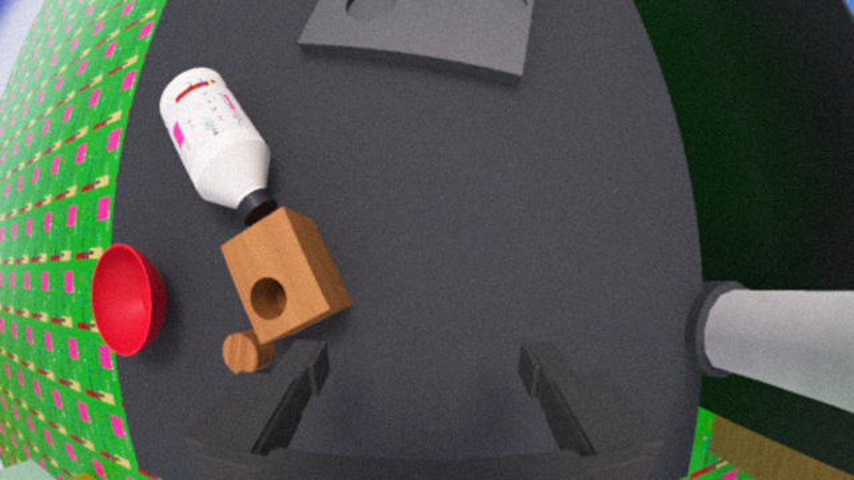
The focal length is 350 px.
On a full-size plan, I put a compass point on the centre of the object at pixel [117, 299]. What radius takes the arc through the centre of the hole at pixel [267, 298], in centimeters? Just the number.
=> 17.5
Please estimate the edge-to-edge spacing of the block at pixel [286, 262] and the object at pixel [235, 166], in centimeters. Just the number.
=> 1.1
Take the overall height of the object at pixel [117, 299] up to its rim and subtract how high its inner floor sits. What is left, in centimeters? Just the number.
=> 5.0
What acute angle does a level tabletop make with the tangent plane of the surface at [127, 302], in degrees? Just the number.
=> 49
